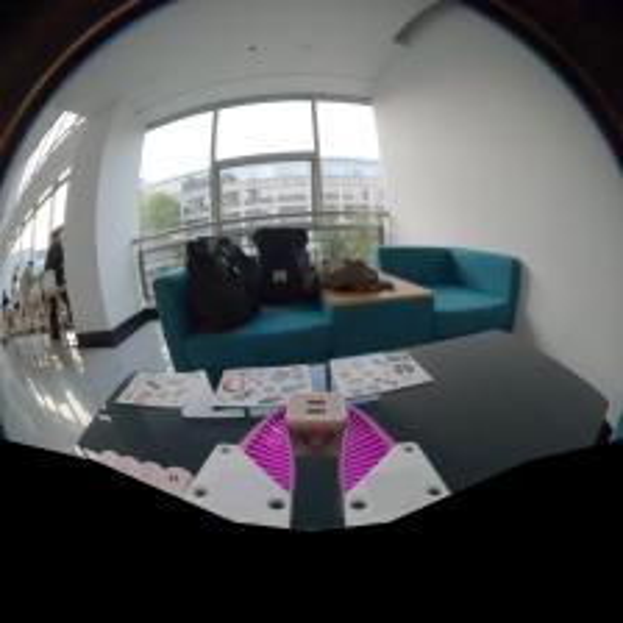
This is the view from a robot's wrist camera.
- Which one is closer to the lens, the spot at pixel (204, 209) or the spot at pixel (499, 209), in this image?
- the spot at pixel (499, 209)
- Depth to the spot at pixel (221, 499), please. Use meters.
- 0.06 m
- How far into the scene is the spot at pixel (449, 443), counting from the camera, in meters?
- 0.29 m
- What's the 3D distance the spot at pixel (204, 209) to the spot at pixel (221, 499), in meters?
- 3.08 m
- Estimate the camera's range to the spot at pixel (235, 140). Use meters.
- 2.35 m
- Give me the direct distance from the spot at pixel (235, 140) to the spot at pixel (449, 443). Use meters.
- 3.31 m
